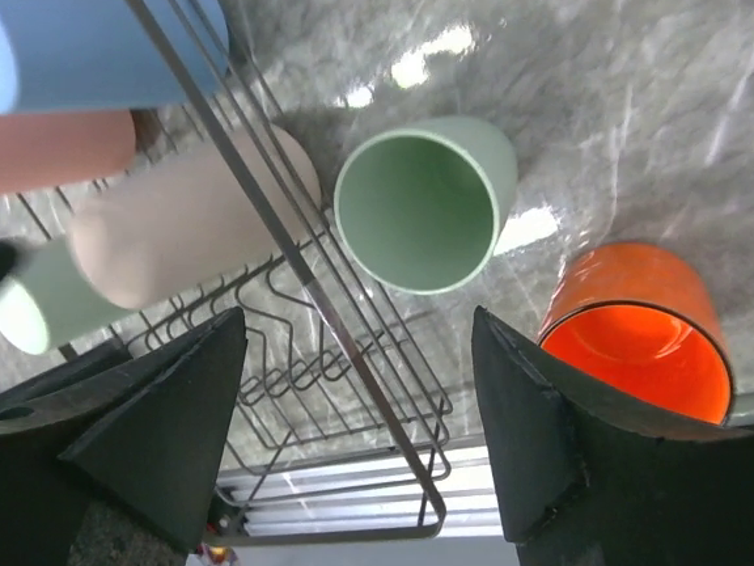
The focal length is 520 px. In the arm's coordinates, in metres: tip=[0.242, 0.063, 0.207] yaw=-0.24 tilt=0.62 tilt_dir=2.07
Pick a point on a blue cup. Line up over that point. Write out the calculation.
Blue cup: at (45, 41)
Spot straight below the gripper: (510, 166)
Offset right in the picture ≈ -0.190 m
Offset up in the picture ≈ 0.072 m
Picture right, in the arm's axes = (cos(yaw), sin(yaw)) = (cos(-0.24), sin(-0.24)) = (0.971, -0.238)
Picture up, in the arm's axes = (-sin(yaw), cos(yaw)) = (0.238, 0.971)
Move = offset right × picture right + offset up × picture up = -0.190 × (0.971, -0.238) + 0.072 × (0.238, 0.971) = (-0.167, 0.115) m
New position = tip + move = (0.242, 0.063) + (-0.167, 0.115) = (0.075, 0.178) m
Distance to move = √((-0.167)² + 0.115²) = 0.203 m
Lined up to begin with (within 0.02 m)? 0.203 ≥ 0.02, so no
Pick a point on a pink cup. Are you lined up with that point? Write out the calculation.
Pink cup: at (21, 152)
Spot straight below the gripper: (510, 166)
Offset right in the picture ≈ -0.286 m
Offset up in the picture ≈ 0.004 m
Picture right, in the arm's axes = (cos(yaw), sin(yaw)) = (cos(-0.24), sin(-0.24)) = (0.971, -0.238)
Picture up, in the arm's axes = (-sin(yaw), cos(yaw)) = (0.238, 0.971)
Move = offset right × picture right + offset up × picture up = -0.286 × (0.971, -0.238) + 0.004 × (0.238, 0.971) = (-0.277, 0.072) m
New position = tip + move = (0.242, 0.063) + (-0.277, 0.072) = (-0.035, 0.135) m
Distance to move = √((-0.277)² + 0.072²) = 0.286 m
Lined up (within 0.02 m)? 0.286 ≥ 0.02, so no
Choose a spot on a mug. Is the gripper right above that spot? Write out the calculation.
Mug: at (426, 189)
Spot straight below the gripper: (510, 166)
Offset right in the picture ≈ -0.040 m
Offset up in the picture ≈ -0.010 m
Picture right, in the arm's axes = (cos(yaw), sin(yaw)) = (cos(-0.24), sin(-0.24)) = (0.971, -0.238)
Picture up, in the arm's axes = (-sin(yaw), cos(yaw)) = (0.238, 0.971)
Move = offset right × picture right + offset up × picture up = -0.040 × (0.971, -0.238) + (-0.010) × (0.238, 0.971) = (-0.041, 0.000) m
New position = tip + move = (0.242, 0.063) + (-0.041, 0.000) = (0.201, 0.063) m
Distance to move = √((-0.041)² + 0.000²) = 0.041 m
Lined up (within 0.02 m)? 0.041 ≥ 0.02, so no
